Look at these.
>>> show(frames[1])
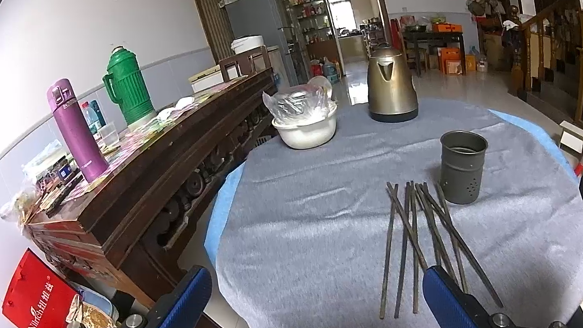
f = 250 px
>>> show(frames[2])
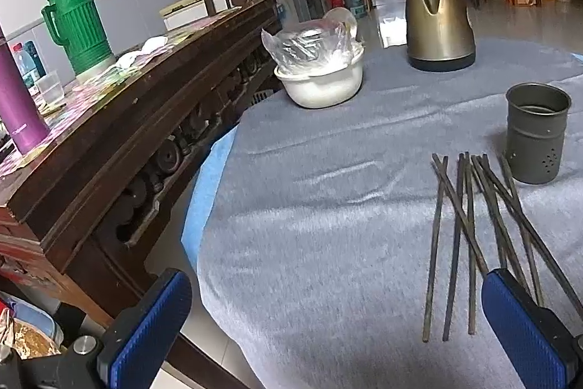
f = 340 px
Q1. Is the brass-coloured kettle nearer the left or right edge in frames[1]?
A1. Right.

